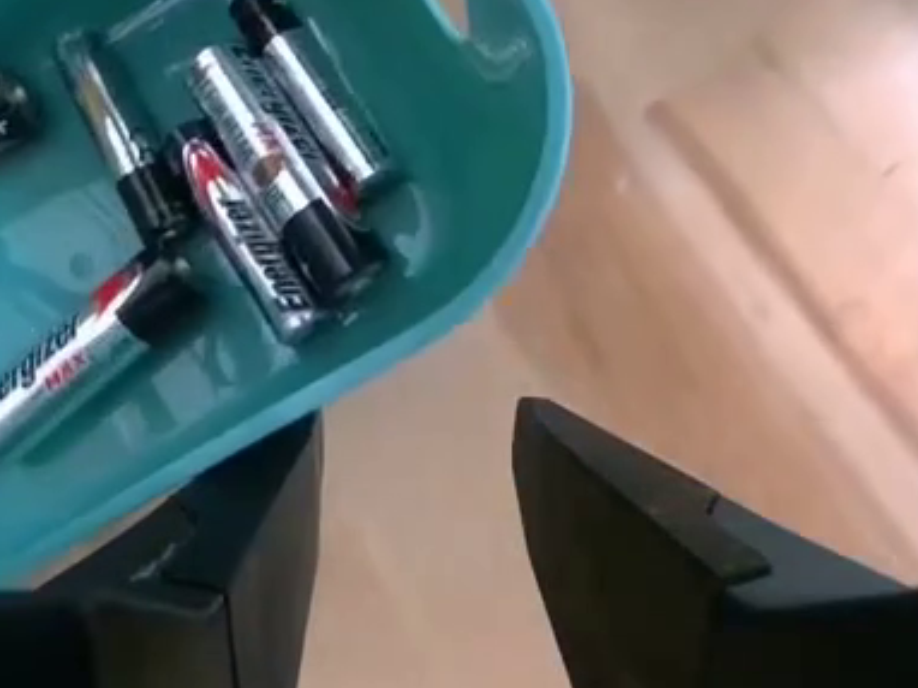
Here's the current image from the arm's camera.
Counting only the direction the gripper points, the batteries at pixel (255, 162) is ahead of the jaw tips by 4 centimeters.
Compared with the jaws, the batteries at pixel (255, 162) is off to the left.
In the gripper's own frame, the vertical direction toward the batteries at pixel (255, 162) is up.
